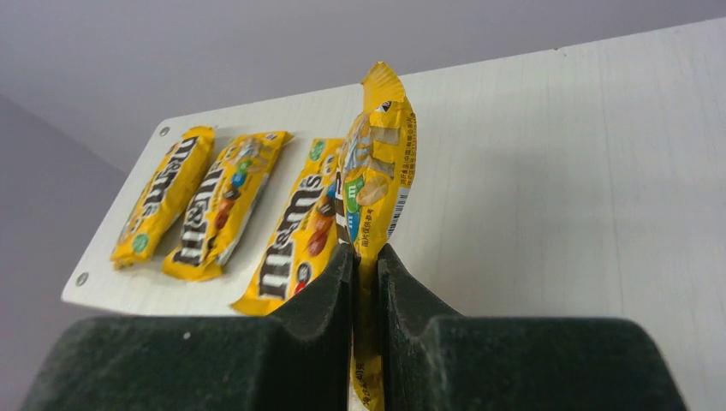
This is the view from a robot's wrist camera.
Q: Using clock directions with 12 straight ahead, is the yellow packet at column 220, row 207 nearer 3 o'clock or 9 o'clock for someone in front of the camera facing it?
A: 3 o'clock
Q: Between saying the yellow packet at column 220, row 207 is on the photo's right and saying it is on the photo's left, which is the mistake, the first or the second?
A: the first
